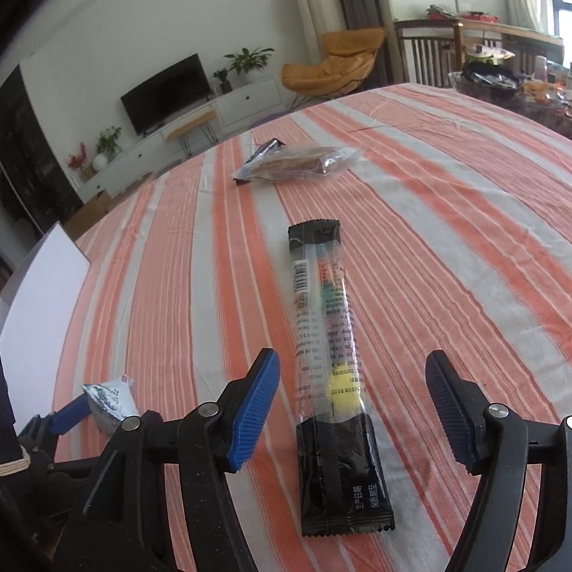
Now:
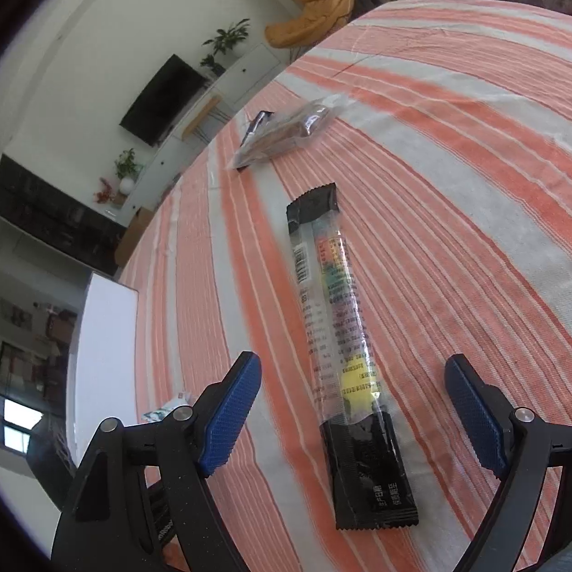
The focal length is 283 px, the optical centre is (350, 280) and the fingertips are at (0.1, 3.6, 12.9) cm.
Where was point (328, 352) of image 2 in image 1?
[319, 355]
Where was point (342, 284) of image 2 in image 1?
[340, 301]
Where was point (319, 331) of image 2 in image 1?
[313, 336]
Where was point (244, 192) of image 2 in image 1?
[240, 204]
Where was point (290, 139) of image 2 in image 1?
[302, 171]
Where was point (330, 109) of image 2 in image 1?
[344, 158]
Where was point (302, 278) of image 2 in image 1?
[301, 288]
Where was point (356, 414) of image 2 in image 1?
[342, 413]
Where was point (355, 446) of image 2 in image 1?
[338, 445]
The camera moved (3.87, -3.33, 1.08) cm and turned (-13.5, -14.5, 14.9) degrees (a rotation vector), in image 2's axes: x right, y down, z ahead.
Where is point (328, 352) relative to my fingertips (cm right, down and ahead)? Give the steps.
Match in image 1: (319, 355)
Lens distortion: small
Corrected for the turn = (319, 355) rotated by (13.5, 14.5, -14.9) degrees = (402, 283)
Shift in x = 402 - 328 = 74 px
Pixels from centre = 402 - 350 = 52 px
Depth = (focal length * move right - pixels from centre * move ahead) / shift = (283 * 3.87 - 52 * 1.08) / 74 = (1095.21 - 56.16) / 74 = 1039.05 / 74 = 14.0 cm
Right of the camera = (x - centre x) * depth / focal length = (328 - 350) * 14.0 / 283 = -1.1 cm
Down from the camera = (y - centre y) * depth / focal length = (352 - 280) * 14.0 / 283 = 3.6 cm
From the fingertips = (right, down, depth) - fingertips = (-1.1, 3.6, 14.0) - (0.1, 3.6, 12.9) = (-1.2, 0.0, 1.1) cm
Between the fingers? maybe
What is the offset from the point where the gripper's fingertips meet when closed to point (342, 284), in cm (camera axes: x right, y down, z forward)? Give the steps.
Match in image 1: (340, 301)
Lens distortion: small
Corrected for the turn = (340, 301) rotated by (13.5, 14.5, -14.9) degrees = (409, 226)
Shift in x = 409 - 342 = 67 px
Pixels from centre = 409 - 350 = 59 px
Depth = (focal length * move right - pixels from centre * move ahead) / shift = (283 * 3.87 - 59 * 1.08) / 67 = (1095.21 - 63.72) / 67 = 1031.49 / 67 = 15.4 cm
Right of the camera = (x - centre x) * depth / focal length = (342 - 350) * 15.4 / 283 = -0.4 cm
Down from the camera = (y - centre y) * depth / focal length = (284 - 280) * 15.4 / 283 = 0.2 cm
From the fingertips = (right, down, depth) - fingertips = (-0.4, 0.2, 15.4) - (0.1, 3.6, 12.9) = (-0.5, -3.4, 2.5) cm
Between the fingers? no
